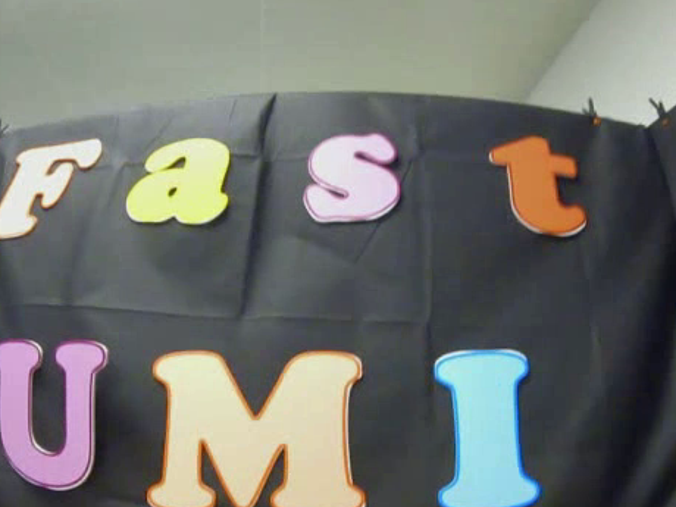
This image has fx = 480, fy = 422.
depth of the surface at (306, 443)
approximately 0.665 m

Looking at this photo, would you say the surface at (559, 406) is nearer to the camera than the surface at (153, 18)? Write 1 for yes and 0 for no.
1

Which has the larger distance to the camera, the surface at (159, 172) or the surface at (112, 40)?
the surface at (112, 40)

